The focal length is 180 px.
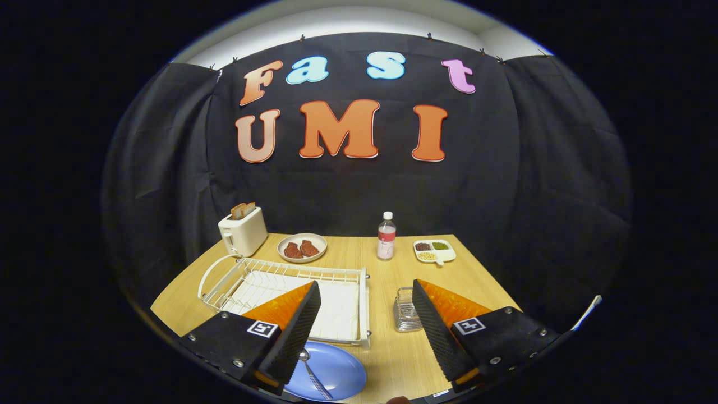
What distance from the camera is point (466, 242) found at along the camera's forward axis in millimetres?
838

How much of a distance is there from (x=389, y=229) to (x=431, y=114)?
0.589 m

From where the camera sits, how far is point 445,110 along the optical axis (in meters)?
0.645

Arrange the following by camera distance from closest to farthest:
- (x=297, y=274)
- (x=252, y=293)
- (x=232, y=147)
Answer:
(x=252, y=293) < (x=297, y=274) < (x=232, y=147)

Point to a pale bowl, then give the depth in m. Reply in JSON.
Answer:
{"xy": [309, 247], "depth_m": 0.666}

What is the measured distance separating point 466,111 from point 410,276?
830mm

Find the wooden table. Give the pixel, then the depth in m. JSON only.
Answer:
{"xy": [387, 342], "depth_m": 0.284}

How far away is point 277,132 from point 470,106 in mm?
914

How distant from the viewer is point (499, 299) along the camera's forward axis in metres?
0.345

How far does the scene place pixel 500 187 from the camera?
0.711m

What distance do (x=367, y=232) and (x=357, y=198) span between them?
19.2 cm

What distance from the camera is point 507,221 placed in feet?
2.415

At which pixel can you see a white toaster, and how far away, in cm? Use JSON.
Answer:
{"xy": [242, 230], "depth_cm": 53.7}

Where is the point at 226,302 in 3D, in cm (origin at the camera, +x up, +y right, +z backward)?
(-28.9, -37.5, -32.6)

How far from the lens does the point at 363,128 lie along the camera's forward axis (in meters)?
0.696

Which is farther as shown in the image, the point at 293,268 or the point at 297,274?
the point at 297,274

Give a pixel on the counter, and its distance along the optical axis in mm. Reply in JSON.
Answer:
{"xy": [387, 280], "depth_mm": 509}

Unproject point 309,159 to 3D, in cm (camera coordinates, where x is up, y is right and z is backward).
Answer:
(25.4, -24.1, -75.3)

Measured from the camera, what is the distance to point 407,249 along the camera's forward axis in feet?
2.249

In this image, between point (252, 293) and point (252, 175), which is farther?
point (252, 175)

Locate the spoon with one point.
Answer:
[316, 383]

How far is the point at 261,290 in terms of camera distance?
416mm

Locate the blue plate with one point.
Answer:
(336,373)
